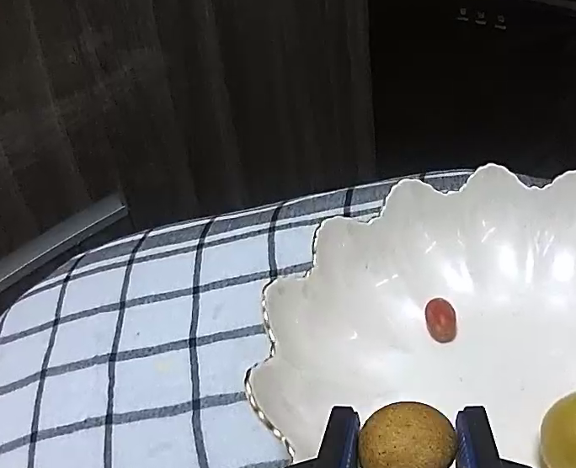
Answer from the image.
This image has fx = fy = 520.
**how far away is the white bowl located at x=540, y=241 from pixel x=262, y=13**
49.9 cm

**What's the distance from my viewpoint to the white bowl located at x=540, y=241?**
32.0 cm

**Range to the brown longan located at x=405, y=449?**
9.9 cm

